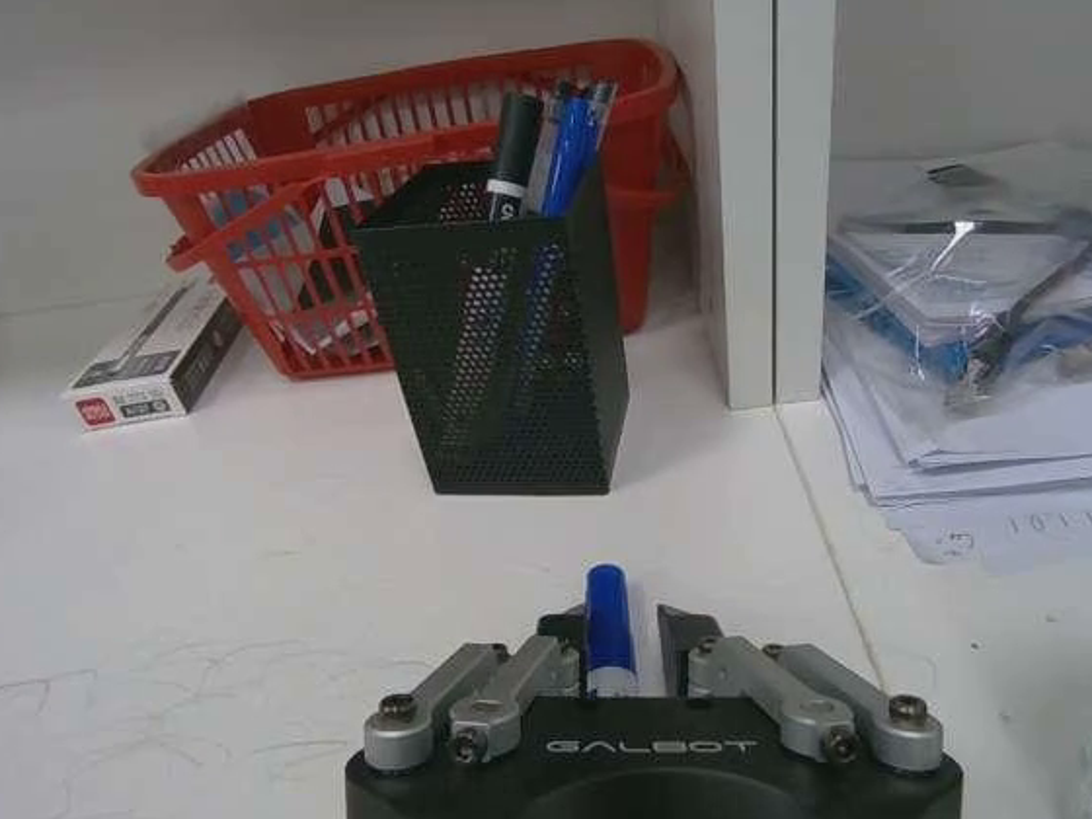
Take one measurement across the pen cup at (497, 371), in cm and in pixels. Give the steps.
Actual size ≈ 13.0 cm
Endpoints: (474, 165), (512, 494)
Size in pixels = √((512 − 474)² + (494 − 165)²) = 331 px
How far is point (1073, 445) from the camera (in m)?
0.261
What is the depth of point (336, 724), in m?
0.226
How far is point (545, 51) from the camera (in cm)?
44.5
